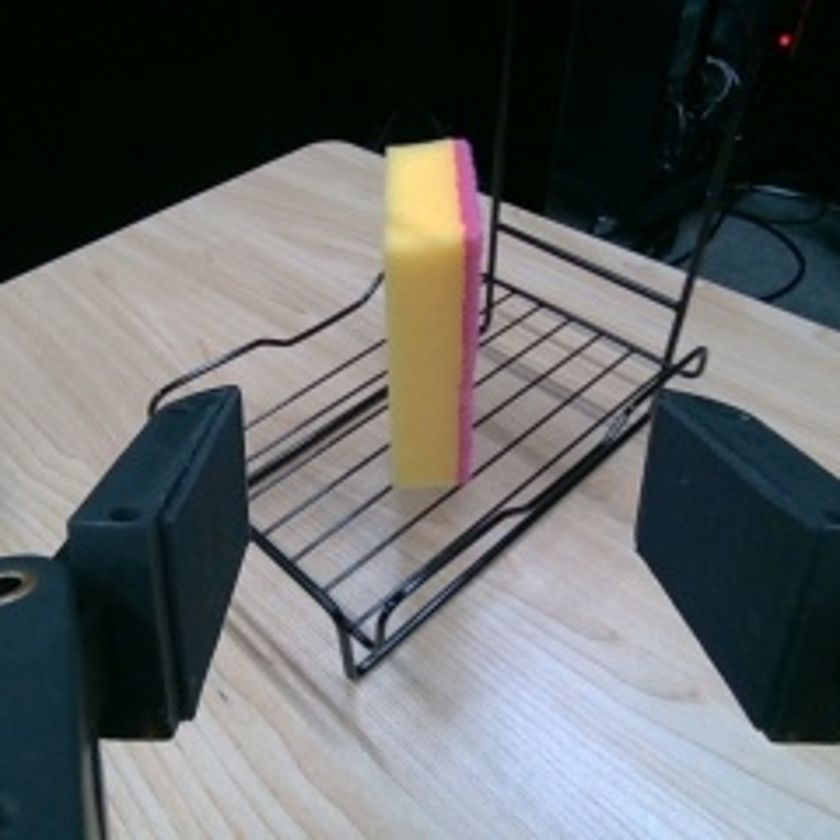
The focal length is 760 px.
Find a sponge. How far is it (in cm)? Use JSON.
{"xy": [432, 218], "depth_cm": 23.1}
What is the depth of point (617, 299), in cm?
43.9
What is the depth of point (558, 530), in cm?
32.0
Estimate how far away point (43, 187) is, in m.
0.798
